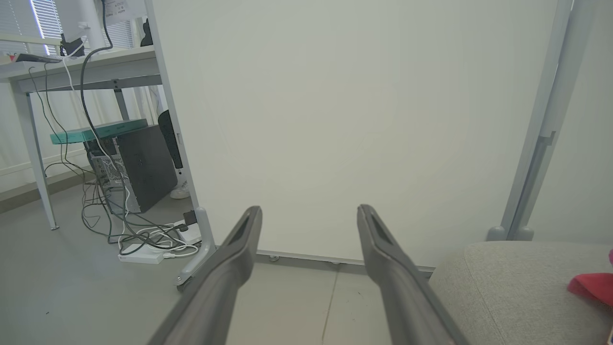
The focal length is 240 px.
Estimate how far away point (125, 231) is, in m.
1.125
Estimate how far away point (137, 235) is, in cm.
106.1
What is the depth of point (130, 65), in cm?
77.7
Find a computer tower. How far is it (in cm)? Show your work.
Pixel: (137, 149)
Edges: (122, 134), (147, 209)
Size in pixels = √((147 - 122)² + (209 - 134)²) = 79 px
True size ≈ 44.9 cm
Depth = focal length · true size / size in pixels = 240 · 44.9 / 79 = 136.4 cm
